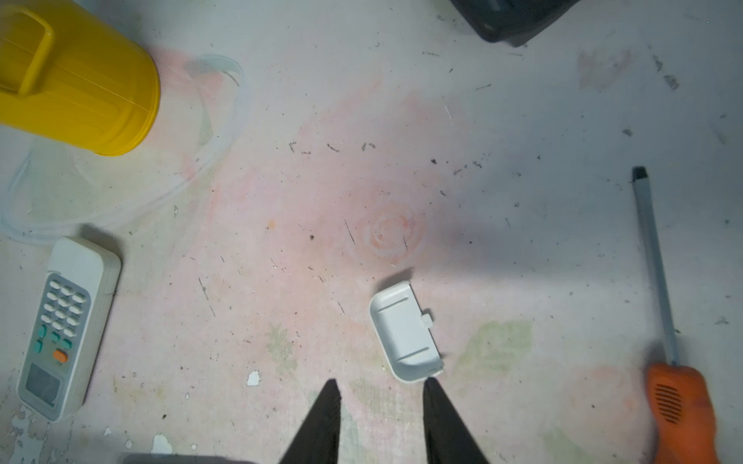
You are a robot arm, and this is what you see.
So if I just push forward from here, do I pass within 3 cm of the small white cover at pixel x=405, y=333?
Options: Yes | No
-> No
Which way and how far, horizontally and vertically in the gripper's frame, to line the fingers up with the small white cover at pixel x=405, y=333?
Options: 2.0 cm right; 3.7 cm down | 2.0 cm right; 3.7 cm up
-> 2.0 cm right; 3.7 cm down
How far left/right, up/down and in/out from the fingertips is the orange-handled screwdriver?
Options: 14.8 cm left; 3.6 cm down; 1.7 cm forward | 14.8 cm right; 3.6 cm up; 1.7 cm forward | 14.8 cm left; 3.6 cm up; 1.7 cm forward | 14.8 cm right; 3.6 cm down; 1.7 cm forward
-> 14.8 cm right; 3.6 cm down; 1.7 cm forward
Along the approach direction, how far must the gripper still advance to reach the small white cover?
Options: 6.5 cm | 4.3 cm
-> 6.5 cm
